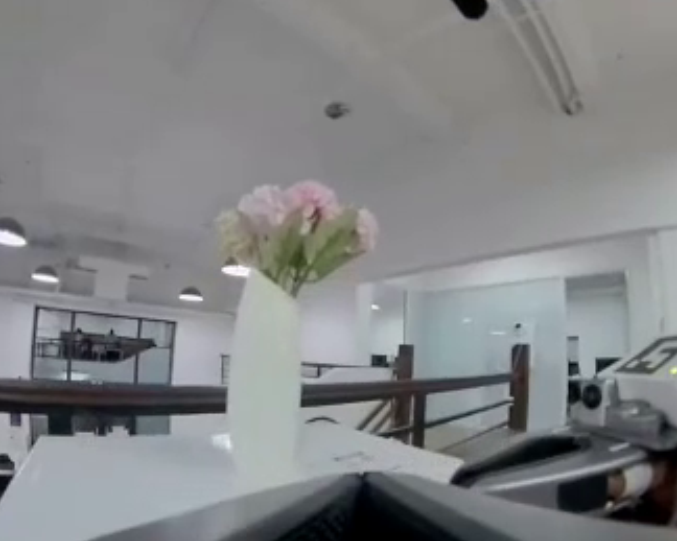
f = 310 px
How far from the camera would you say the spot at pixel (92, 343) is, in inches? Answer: Roughly 208 inches.
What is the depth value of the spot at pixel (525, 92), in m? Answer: Roughly 2.60 metres.
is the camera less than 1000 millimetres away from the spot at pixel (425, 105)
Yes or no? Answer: No.
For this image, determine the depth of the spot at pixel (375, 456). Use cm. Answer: Roughly 34 centimetres.
